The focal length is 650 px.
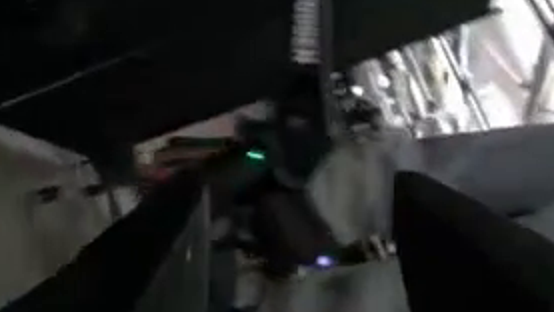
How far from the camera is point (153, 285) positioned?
0.223ft

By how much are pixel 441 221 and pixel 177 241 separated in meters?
0.035

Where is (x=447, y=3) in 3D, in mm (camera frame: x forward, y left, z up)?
(2067, -542, 492)

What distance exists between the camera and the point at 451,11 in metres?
2.133

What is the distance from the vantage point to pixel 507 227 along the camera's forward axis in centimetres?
8.6

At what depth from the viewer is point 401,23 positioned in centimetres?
211.2

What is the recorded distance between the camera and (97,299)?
0.211ft

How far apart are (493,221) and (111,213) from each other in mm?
2644

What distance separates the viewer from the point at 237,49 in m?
1.982

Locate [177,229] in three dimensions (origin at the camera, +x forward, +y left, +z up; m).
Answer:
(0.082, 0.013, -0.009)

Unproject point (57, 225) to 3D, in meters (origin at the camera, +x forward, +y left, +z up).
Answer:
(2.347, 0.803, -0.249)

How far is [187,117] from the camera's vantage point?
238.0 cm

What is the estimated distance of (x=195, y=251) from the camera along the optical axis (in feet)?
0.286

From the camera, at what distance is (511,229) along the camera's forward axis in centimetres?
8.5
